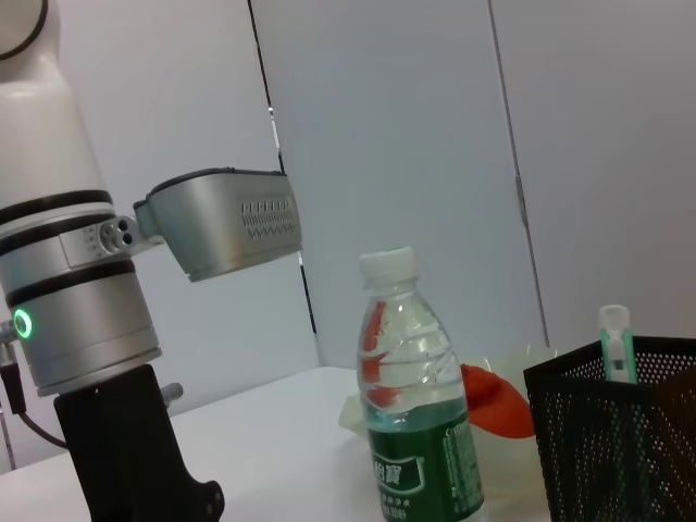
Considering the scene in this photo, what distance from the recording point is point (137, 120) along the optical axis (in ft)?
2.687

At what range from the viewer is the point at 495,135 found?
62.7cm

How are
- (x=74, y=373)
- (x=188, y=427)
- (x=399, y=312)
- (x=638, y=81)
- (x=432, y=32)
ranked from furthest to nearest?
(x=188, y=427), (x=432, y=32), (x=638, y=81), (x=399, y=312), (x=74, y=373)

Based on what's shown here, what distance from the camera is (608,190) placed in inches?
21.62

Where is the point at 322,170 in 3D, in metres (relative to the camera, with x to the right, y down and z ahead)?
(-0.043, -0.120, 0.854)

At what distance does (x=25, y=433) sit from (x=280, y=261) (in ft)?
1.213

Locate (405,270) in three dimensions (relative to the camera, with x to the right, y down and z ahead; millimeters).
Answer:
(27, 4, 361)

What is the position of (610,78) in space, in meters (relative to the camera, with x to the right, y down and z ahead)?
(0.203, -0.146, 0.528)

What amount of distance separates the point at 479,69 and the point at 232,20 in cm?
41.4

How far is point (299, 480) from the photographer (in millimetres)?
532

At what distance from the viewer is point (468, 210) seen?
0.673m

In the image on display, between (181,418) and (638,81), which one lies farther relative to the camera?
(181,418)

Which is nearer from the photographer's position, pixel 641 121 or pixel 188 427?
pixel 641 121

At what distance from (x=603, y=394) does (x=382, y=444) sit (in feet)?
0.411

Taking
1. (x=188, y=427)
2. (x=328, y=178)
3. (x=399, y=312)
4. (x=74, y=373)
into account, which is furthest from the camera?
(x=328, y=178)

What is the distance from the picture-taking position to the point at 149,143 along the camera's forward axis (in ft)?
2.708

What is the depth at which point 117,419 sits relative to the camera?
311mm

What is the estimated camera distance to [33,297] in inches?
11.89

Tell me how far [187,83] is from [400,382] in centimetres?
63.1

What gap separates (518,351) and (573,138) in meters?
0.191

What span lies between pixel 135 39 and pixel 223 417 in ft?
1.555

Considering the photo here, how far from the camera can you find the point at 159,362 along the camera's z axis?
822mm

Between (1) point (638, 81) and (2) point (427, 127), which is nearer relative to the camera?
(1) point (638, 81)
